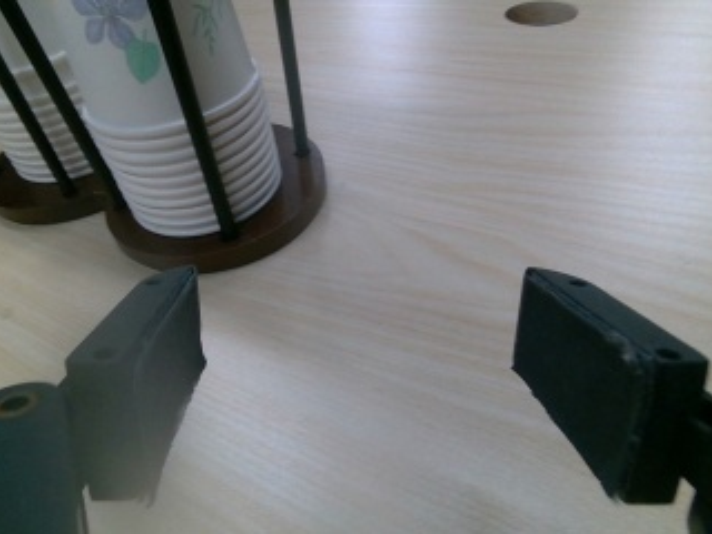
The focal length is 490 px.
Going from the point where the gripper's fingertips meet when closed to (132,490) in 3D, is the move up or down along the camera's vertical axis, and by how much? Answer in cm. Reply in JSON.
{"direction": "down", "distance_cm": 2.7}

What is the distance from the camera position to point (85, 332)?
7.24 inches

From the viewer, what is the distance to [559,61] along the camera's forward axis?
30.5 centimetres

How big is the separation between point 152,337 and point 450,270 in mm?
138

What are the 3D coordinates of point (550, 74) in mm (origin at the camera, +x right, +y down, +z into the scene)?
(114, -114, 295)

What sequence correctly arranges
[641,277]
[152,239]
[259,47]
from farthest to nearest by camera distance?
1. [259,47]
2. [152,239]
3. [641,277]

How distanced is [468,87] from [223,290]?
0.193 metres

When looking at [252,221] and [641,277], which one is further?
[252,221]

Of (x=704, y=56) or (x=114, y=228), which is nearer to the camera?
(x=114, y=228)

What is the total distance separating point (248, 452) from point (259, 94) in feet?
0.442

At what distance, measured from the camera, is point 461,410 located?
151 millimetres

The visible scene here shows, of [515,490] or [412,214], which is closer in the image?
[515,490]

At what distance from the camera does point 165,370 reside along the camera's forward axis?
3.03 inches

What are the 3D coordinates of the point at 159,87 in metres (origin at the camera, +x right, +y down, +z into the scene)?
(-0.067, -0.061, 0.158)

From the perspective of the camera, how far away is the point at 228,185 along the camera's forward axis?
0.626 ft

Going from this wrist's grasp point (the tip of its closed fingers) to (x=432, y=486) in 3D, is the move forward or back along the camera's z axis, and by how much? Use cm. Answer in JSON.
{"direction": "forward", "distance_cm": 2.3}

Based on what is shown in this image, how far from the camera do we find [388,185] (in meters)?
0.233

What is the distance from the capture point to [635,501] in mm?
75

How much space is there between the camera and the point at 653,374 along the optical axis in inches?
2.72

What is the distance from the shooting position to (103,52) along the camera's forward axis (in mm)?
148

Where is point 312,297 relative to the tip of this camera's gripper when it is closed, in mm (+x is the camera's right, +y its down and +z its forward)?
(-16, 5, 75)

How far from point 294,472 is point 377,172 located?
0.491 ft

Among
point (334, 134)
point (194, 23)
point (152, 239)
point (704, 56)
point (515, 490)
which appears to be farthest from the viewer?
point (704, 56)

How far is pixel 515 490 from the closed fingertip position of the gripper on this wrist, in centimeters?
7.2

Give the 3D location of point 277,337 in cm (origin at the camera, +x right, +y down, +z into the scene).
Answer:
(-2.9, 2.6, 17.6)

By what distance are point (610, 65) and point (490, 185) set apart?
0.137 meters

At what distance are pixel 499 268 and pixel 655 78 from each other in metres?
0.175
